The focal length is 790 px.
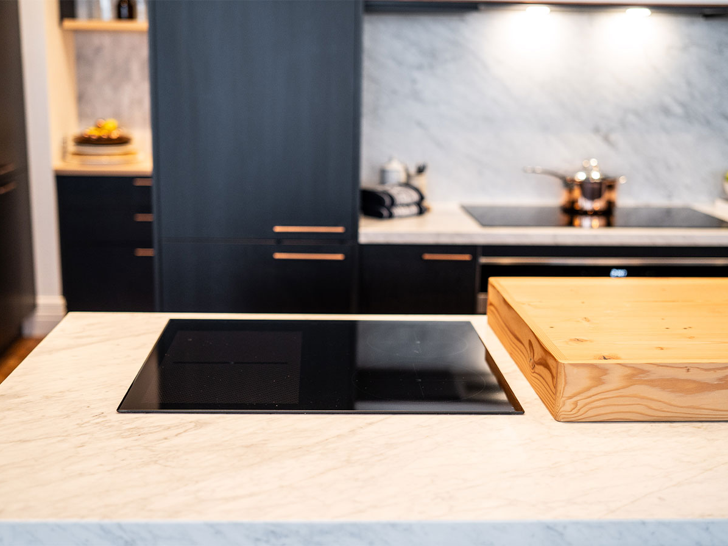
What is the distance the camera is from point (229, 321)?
1691 millimetres

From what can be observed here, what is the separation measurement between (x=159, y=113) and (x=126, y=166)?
1.18m

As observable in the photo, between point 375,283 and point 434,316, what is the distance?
47.1 inches

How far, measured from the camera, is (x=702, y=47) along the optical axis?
11.2 feet

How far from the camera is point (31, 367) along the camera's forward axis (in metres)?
1.41

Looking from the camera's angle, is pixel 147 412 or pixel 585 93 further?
pixel 585 93

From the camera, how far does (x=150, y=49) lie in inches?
109

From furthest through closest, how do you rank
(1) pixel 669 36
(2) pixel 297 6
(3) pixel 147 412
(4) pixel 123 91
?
(4) pixel 123 91, (1) pixel 669 36, (2) pixel 297 6, (3) pixel 147 412

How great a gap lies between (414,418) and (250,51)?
1.90 metres

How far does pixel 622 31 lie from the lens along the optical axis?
3.38 metres

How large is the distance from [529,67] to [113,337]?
94.8 inches

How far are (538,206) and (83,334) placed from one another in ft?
7.61

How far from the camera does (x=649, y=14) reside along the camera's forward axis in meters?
3.33

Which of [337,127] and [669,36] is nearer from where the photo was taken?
[337,127]

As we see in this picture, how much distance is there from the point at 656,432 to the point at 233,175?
1990mm

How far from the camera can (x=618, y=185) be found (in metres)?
3.53

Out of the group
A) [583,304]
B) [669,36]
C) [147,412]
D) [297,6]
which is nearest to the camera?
[147,412]

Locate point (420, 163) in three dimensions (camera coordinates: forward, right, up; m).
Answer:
(3.48, 0.25, 0.48)

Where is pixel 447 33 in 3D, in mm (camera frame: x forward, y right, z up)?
(3355, 353, 1012)

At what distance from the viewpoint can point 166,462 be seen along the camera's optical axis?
1.08 metres

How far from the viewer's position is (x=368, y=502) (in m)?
0.98

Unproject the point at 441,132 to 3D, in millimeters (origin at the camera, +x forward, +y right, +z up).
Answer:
(3454, 340, 612)
